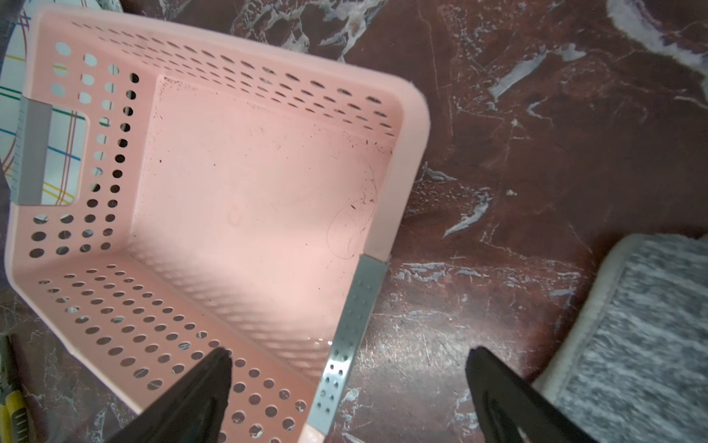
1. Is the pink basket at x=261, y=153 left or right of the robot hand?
left
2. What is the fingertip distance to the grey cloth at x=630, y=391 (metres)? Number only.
0.141
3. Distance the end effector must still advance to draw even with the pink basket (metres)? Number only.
0.151
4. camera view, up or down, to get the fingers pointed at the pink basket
up
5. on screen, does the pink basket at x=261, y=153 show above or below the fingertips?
above
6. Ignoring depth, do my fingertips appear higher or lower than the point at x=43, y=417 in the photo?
higher
